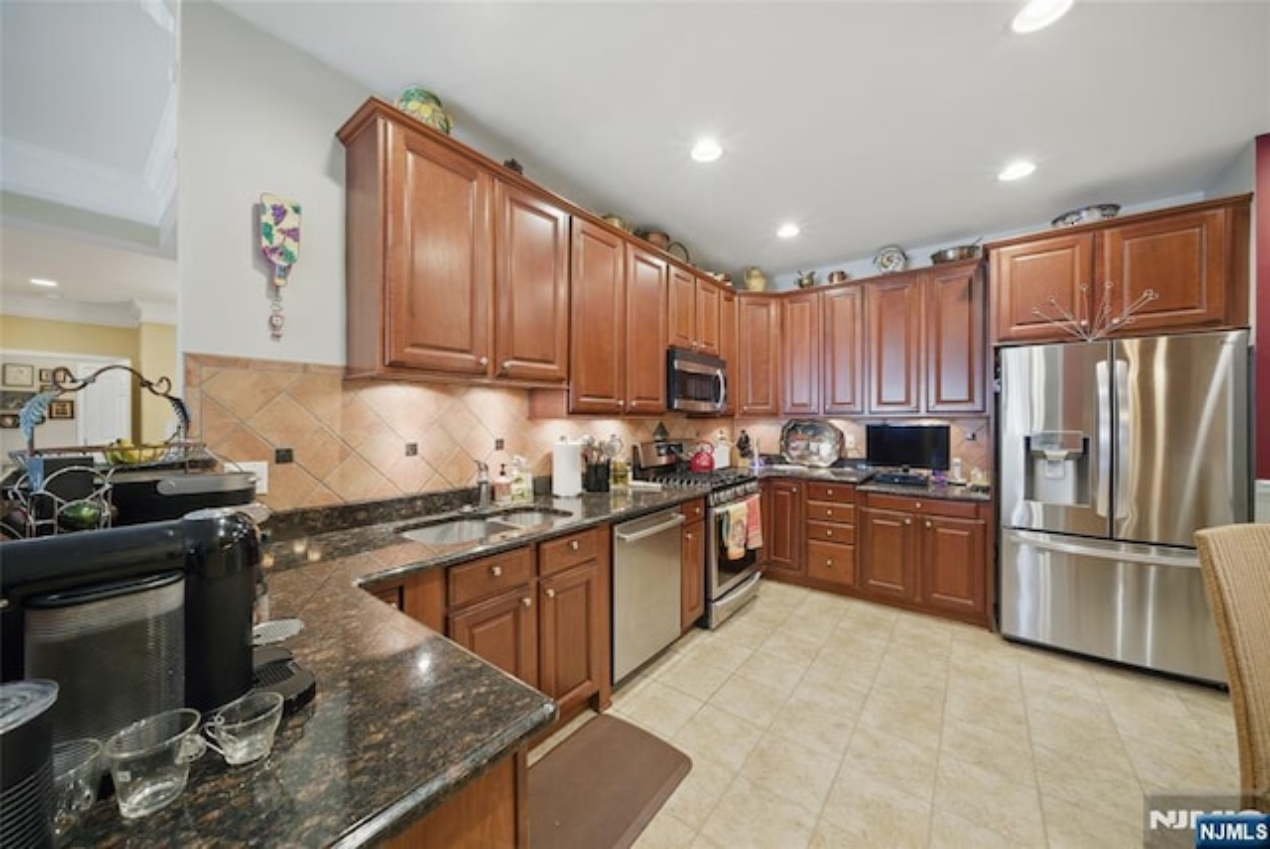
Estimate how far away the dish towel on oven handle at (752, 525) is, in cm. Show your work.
Opposite edges: (753, 495), (754, 549)
Physical size ≈ 38.4 cm
Size in pixels = √((754 - 753)² + (549 - 495)²) = 54 px
Focal length ≈ 450 px
Distance = focal length × physical size / size in pixels = 450 × 38.4 / 54 = 320.0 cm
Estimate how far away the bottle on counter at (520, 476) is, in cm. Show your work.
Opposite edges: (520, 455), (522, 503)
Physical size ≈ 25.2 cm
Size in pixels = √((522 - 520)² + (503 - 455)²) = 48 px
Distance = focal length × physical size / size in pixels = 450 × 25.2 / 48 = 236.2 cm
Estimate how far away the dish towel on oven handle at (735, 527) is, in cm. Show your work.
Opposite edges: (735, 503), (735, 559)
Physical size ≈ 37.2 cm
Size in pixels = 559 - 503 = 56 px
Distance = focal length × physical size / size in pixels = 450 × 37.2 / 56 = 298.9 cm
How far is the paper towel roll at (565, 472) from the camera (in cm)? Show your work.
Opposite edges: (566, 440), (566, 498)
Physical size ≈ 32.6 cm
Size in pixels = 498 - 440 = 58 px
Distance = focal length × physical size / size in pixels = 450 × 32.6 / 58 = 252.9 cm
